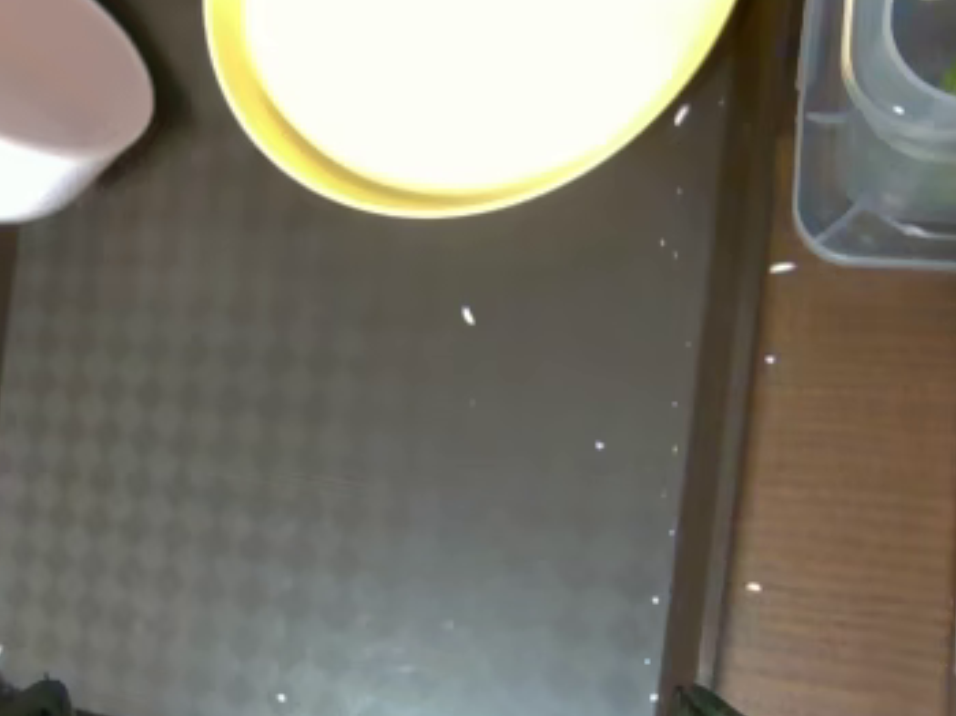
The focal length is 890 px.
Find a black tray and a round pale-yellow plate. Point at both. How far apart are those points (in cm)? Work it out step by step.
Black tray: pixel (356, 506), depth ≈ 31.6 cm
Round pale-yellow plate: pixel (441, 75), depth ≈ 30.7 cm
Difference across the image ≈ 15.3 cm
Depth difference = 31.6 − 30.7 = 0.9 cm
Distance = √(difference across the image² + depth difference²) = √(15.3² + 0.9²) = 15.3 cm
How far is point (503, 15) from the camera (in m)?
0.30
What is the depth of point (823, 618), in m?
0.27
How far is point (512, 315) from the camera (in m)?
0.30
